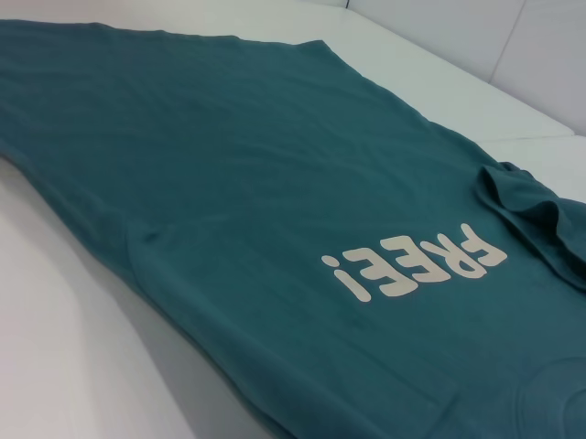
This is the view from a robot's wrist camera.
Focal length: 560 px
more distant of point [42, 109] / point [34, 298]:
point [42, 109]
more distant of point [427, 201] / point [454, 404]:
point [427, 201]
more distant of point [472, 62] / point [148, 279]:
point [472, 62]
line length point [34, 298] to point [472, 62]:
0.93 metres
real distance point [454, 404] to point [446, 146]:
0.41 metres
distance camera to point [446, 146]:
0.66 metres
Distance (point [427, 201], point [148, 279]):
0.29 metres
